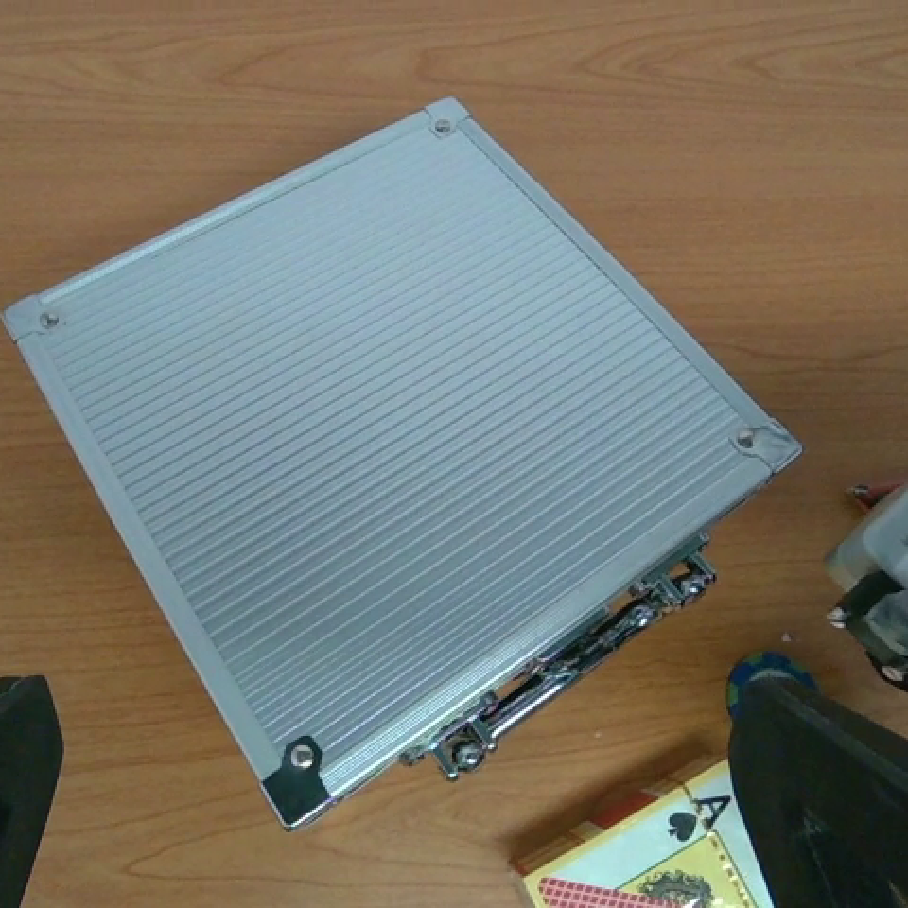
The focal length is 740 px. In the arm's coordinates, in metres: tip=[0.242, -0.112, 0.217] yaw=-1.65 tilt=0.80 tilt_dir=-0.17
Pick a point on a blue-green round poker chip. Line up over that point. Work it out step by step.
Blue-green round poker chip: at (765, 663)
Where the gripper would land: (355, 729)
Gap right in the picture ≈ 0.174 m
Gap up in the picture ≈ 0.026 m
Picture right, in the arm's axes = (cos(yaw), sin(yaw)) = (cos(-1.65), sin(-1.65)) = (-0.079, -0.997)
Picture up, in the arm's axes = (-sin(yaw), cos(yaw)) = (0.997, -0.079)
Move = gap right × picture right + gap up × picture up = 0.174 × (-0.079, -0.997) + 0.026 × (0.997, -0.079) = (0.012, -0.176) m
New position = tip + move = (0.242, -0.112) + (0.012, -0.176) = (0.254, -0.288) m
Distance to move = √(0.012² + (-0.176)²) = 0.176 m
Lined up already (within 0.02 m)? 0.176 ≥ 0.02, so no
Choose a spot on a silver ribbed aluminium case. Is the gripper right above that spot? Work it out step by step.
Silver ribbed aluminium case: at (386, 426)
Where the gripper would land: (355, 729)
Gap right in the picture ≈ 0.010 m
Gap up in the picture ≈ 0.094 m
Picture right, in the arm's axes = (cos(yaw), sin(yaw)) = (cos(-1.65), sin(-1.65)) = (-0.079, -0.997)
Picture up, in the arm's axes = (-sin(yaw), cos(yaw)) = (0.997, -0.079)
Move = gap right × picture right + gap up × picture up = 0.010 × (-0.079, -0.997) + 0.094 × (0.997, -0.079) = (0.093, -0.017) m
New position = tip + move = (0.242, -0.112) + (0.093, -0.017) = (0.335, -0.129) m
Distance to move = √(0.093² + (-0.017)²) = 0.095 m
Lined up (within 0.02 m)? 0.095 ≥ 0.02, so no
